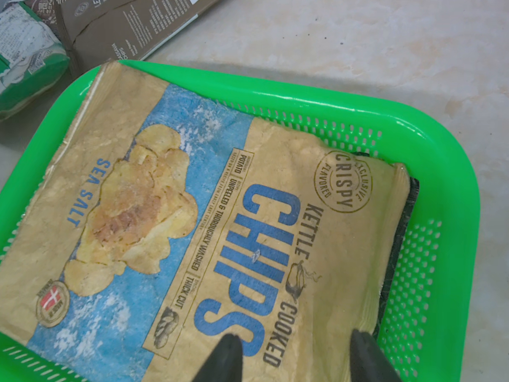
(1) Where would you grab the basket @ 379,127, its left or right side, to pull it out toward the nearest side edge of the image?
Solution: right
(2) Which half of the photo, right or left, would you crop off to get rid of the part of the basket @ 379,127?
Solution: right
